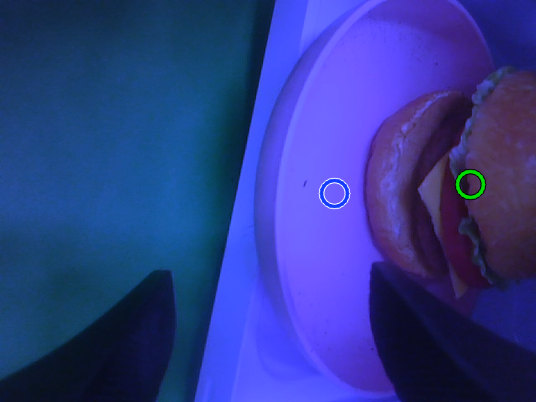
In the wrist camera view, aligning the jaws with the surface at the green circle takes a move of 0.10 m to the right and 0.00 m up.
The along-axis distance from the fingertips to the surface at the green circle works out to 0.08 m.
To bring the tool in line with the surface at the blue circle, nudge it right.
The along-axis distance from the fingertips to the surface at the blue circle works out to 0.11 m.
